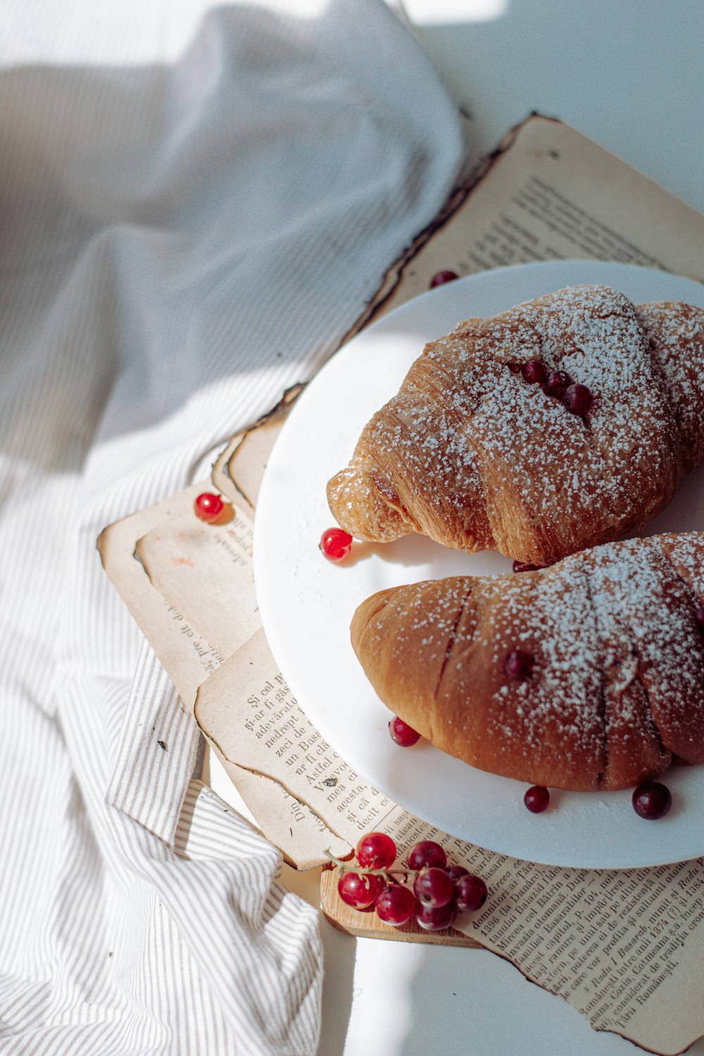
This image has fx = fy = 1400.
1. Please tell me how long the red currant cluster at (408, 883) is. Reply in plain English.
The longest measurement of the red currant cluster at (408, 883) is around 5.2 centimetres.
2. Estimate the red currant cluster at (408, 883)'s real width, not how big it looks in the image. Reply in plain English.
Width-wise, the red currant cluster at (408, 883) comes in at 2.8 centimetres.
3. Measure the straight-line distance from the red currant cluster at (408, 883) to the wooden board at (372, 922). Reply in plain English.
From the red currant cluster at (408, 883) to the wooden board at (372, 922) it is 1.8 centimetres.
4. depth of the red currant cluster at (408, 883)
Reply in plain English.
As far as I can tell, the red currant cluster at (408, 883) is 46.1 centimetres from the camera.
